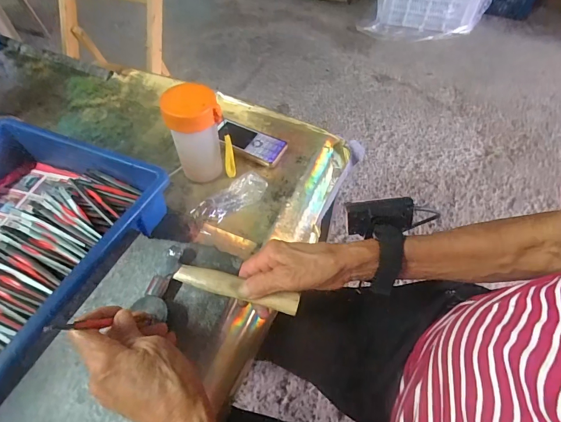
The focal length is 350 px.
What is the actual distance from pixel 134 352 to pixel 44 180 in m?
0.397

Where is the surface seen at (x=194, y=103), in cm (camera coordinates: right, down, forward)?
(-10.7, -13.2, 43.5)

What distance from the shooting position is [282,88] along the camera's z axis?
64.03 inches

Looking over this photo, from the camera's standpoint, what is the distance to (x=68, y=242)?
15.98 inches

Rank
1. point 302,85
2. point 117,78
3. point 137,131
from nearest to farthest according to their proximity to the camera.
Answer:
point 137,131
point 117,78
point 302,85

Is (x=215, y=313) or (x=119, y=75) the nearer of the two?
(x=215, y=313)

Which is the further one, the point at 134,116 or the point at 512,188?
the point at 512,188

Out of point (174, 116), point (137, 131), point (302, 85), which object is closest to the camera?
point (174, 116)

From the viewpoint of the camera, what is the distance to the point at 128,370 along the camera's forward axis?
0.778 ft

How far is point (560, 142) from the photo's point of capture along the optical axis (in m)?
1.390

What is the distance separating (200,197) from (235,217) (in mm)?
65

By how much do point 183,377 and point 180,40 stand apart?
1803 mm

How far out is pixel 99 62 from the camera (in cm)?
117.8

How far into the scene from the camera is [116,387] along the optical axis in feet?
0.773

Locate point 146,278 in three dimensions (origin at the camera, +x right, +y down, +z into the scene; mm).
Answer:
(-142, 72, 376)

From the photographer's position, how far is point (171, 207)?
508 mm

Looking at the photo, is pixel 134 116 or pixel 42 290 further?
pixel 134 116

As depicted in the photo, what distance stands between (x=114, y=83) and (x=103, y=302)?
1.588 ft

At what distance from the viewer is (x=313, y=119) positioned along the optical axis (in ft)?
4.971

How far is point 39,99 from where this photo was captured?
636mm

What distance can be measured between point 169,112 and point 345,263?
0.908 ft

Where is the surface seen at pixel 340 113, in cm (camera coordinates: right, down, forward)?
(25.8, -42.2, 152.7)

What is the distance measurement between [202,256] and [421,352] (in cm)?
24.7
